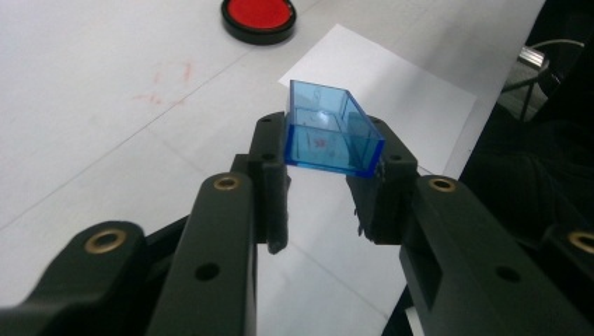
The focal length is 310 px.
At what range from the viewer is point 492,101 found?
0.909 ft

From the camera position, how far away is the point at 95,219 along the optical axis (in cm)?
17.6

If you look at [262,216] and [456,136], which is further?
[456,136]

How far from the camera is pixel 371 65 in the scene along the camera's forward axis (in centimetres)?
27.8

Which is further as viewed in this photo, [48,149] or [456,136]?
[456,136]

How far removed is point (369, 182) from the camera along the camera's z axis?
93 mm

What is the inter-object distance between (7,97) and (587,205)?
42.0 centimetres

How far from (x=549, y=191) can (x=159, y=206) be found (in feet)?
0.878

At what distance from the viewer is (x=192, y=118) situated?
22.2cm

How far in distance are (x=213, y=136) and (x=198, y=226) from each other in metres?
0.163

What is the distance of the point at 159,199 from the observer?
0.617 ft

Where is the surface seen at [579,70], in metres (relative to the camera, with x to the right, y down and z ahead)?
(0.371, -0.129, 0.398)

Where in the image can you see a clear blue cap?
(329, 130)

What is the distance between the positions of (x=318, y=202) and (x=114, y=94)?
0.169 meters

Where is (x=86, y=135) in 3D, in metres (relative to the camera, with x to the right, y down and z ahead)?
(-0.142, -0.022, 0.203)

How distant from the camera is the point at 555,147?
0.270m

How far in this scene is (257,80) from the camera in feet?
0.817

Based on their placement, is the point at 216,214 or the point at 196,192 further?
the point at 196,192

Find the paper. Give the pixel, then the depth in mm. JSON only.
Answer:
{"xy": [392, 98], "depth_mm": 261}
